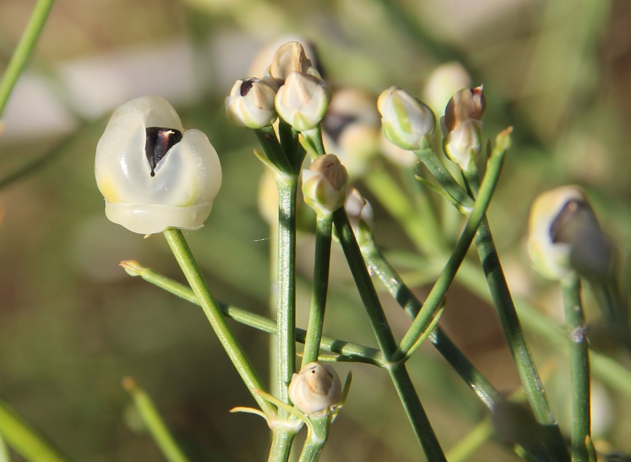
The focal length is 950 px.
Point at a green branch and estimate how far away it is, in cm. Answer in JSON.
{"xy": [216, 316], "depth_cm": 5.7}
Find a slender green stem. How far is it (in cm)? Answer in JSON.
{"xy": [255, 318], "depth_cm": 5.9}
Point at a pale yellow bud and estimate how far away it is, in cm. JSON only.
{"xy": [567, 236], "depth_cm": 6.0}
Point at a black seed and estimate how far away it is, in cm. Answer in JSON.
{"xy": [159, 144], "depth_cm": 5.7}
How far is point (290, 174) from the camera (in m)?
0.057
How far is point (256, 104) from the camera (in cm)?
5.5
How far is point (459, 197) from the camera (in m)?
0.057
